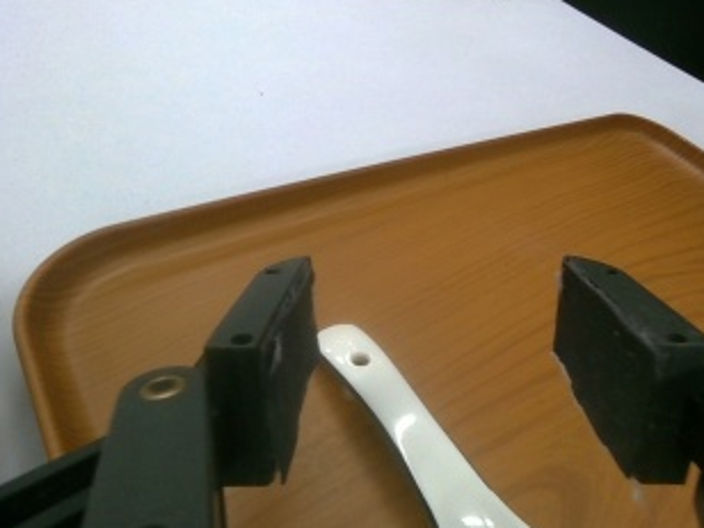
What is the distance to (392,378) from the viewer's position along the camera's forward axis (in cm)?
13.7

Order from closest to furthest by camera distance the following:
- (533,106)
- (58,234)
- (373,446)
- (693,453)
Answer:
(693,453)
(373,446)
(58,234)
(533,106)

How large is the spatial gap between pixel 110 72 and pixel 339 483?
228 mm

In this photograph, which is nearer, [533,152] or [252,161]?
[252,161]

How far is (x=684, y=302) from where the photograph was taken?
0.700ft

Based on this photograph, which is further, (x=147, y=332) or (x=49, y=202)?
(x=49, y=202)

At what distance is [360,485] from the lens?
0.132 m

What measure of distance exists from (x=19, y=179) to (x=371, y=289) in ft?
0.447

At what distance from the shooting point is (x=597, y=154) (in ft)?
0.974

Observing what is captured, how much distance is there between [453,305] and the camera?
184 mm

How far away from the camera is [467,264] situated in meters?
0.202

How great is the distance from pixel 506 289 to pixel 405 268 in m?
0.042

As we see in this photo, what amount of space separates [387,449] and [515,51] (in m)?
0.375

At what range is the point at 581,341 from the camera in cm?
8.8

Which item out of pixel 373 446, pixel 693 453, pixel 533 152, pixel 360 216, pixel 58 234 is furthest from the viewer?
pixel 533 152

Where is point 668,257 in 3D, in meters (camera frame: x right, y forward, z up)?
(0.158, 0.236, 0.003)

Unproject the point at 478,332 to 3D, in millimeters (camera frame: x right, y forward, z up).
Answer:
(46, 178, -25)

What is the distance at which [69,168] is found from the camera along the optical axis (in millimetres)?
201

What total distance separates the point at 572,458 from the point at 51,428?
143 mm

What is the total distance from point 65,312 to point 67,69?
0.154 m

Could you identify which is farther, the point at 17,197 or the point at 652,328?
the point at 17,197

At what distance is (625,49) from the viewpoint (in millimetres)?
484

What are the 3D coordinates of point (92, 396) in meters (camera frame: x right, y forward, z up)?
(-0.068, 0.136, -0.035)
